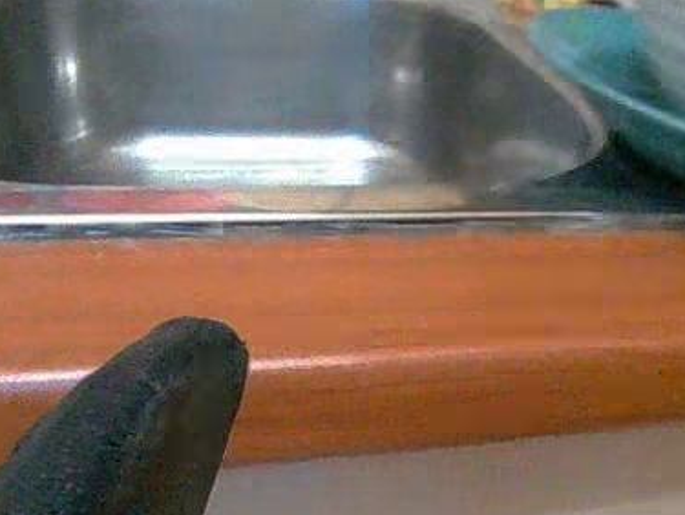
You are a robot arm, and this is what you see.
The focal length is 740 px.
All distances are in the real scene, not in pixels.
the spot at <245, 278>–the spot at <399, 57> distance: 0.406 metres
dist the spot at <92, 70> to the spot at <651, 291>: 0.465 metres
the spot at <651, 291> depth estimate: 0.227 metres
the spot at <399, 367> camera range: 0.191 metres
